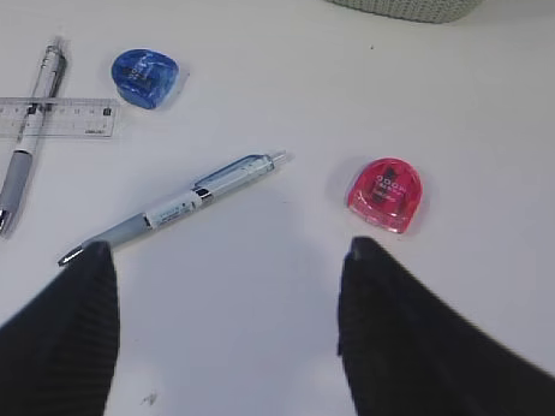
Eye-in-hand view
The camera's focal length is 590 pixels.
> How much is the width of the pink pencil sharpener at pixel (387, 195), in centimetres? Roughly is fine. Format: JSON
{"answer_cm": 4}
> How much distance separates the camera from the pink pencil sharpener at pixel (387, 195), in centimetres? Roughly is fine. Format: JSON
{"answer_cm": 34}
